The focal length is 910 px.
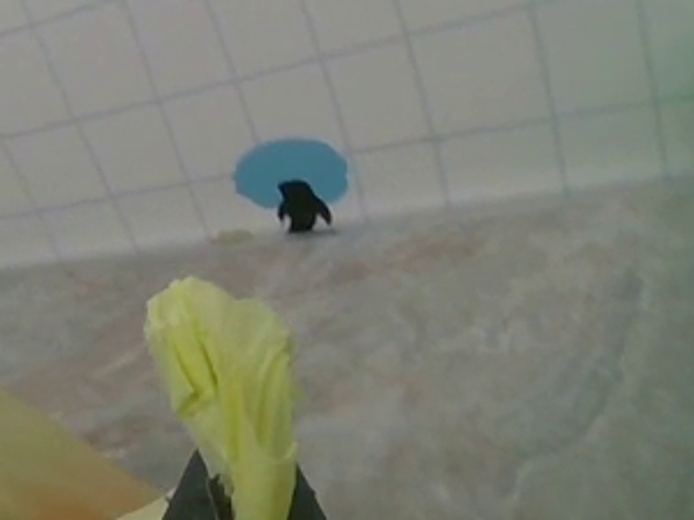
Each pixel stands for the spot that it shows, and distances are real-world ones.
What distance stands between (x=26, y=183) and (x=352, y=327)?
1.135 ft

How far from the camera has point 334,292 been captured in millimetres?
569

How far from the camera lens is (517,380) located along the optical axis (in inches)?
18.04

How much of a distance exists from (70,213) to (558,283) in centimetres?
41.2

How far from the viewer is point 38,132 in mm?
694

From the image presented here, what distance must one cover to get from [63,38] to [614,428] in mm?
456

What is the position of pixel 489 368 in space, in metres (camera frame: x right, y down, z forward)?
(0.069, 0.053, 0.470)

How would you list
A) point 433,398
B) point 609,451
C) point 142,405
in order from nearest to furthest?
point 609,451 → point 433,398 → point 142,405

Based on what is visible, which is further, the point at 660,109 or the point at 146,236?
the point at 146,236

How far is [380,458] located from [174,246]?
338 millimetres

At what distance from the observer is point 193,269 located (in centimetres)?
64.6

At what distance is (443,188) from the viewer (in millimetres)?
640

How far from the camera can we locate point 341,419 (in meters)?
0.47

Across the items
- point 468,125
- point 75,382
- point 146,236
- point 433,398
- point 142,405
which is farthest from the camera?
point 146,236

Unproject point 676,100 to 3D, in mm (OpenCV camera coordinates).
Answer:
(197, -97, 567)

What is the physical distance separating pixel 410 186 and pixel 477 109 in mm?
76

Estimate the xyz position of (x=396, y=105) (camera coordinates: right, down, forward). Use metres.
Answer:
(0.032, -0.104, 0.611)

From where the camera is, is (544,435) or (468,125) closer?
(544,435)

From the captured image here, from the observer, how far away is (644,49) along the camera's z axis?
55.3cm

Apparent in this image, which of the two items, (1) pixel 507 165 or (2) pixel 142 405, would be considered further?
(1) pixel 507 165

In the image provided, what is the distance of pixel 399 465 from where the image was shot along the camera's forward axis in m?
0.43

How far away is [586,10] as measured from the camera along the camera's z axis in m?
0.55

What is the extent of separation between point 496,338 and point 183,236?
0.32 m
